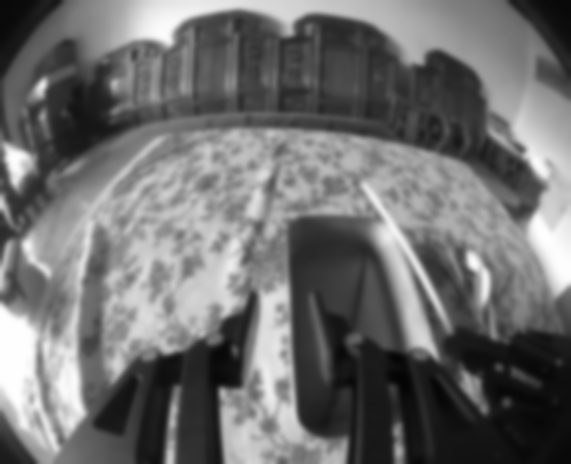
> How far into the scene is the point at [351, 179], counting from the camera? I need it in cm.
39.2 centimetres
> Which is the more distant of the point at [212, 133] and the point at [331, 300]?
The point at [212, 133]
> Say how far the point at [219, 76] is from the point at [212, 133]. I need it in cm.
75.2 centimetres
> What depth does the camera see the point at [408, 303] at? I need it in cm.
18.6 centimetres
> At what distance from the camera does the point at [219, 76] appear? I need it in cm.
92.0 centimetres
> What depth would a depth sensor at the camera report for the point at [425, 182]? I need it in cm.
42.0 centimetres
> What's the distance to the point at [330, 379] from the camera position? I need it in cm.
6.8 centimetres
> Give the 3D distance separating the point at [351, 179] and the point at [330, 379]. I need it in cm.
38.2 centimetres
